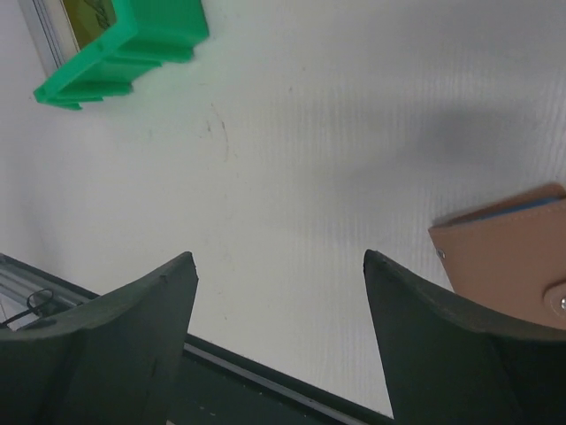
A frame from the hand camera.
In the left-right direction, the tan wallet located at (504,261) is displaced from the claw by 12.8 centimetres to the right.
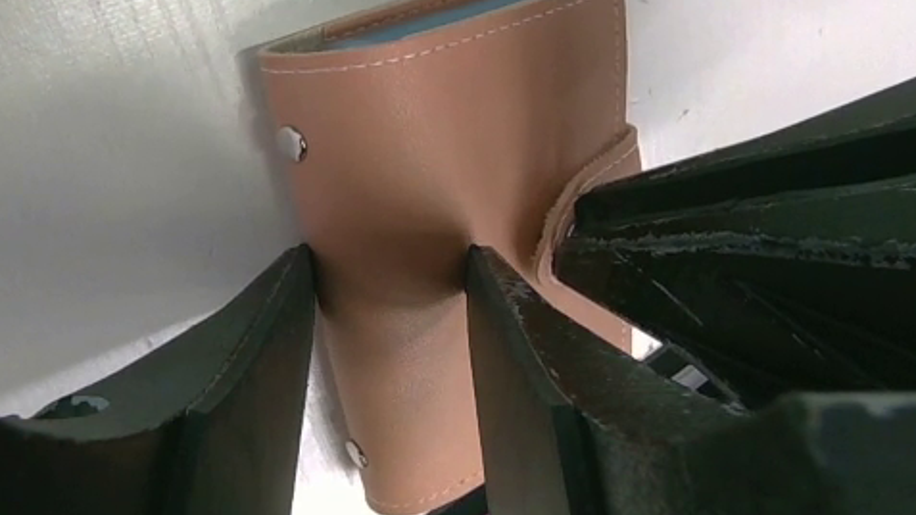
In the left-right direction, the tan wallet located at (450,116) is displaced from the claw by 1.1 centimetres to the right.
